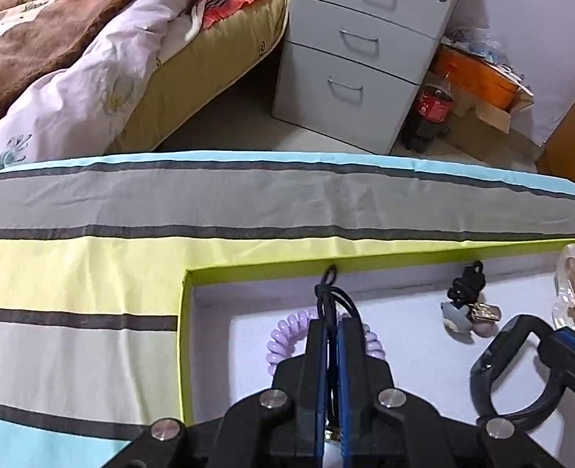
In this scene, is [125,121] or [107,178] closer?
[107,178]

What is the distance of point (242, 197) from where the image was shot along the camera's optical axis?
20.4 cm

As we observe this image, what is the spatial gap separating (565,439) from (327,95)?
94.7 centimetres

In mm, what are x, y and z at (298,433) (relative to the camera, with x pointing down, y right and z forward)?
(41, 1, 64)

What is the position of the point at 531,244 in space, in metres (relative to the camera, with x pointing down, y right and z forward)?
(0.006, 0.147, 0.175)

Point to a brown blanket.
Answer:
(24,36)

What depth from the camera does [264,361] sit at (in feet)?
0.488

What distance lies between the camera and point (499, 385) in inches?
5.94

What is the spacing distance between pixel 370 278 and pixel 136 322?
115 mm

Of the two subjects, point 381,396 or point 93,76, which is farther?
point 93,76

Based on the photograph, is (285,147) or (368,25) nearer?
(368,25)

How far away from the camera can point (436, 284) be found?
0.180 m

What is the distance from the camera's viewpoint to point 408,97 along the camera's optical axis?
2.751 ft

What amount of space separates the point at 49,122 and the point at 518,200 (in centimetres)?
48.0

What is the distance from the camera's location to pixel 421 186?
0.758 ft

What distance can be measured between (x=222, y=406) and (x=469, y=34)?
4.161 feet

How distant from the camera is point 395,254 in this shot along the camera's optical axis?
15.7 centimetres

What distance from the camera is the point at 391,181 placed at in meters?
0.229
